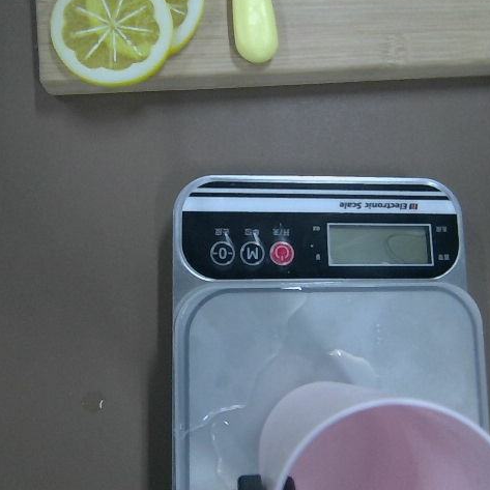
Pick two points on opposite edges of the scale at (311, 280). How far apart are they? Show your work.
Physical size ≈ 14.3 cm
Edges: (173, 333), (482, 333)
Apparent size = 482 - 173 = 309 px
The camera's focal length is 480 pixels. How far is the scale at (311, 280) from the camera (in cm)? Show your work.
Depth = focal length × physical size / apparent size = 480 × 14.3 / 309 = 22.2 cm
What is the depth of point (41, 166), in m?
0.248
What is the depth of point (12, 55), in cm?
25.2
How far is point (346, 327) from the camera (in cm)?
21.8
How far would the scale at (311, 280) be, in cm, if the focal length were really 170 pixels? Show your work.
Depth = focal length × physical size / apparent size = 170 × 14.3 / 309 = 7.9 cm
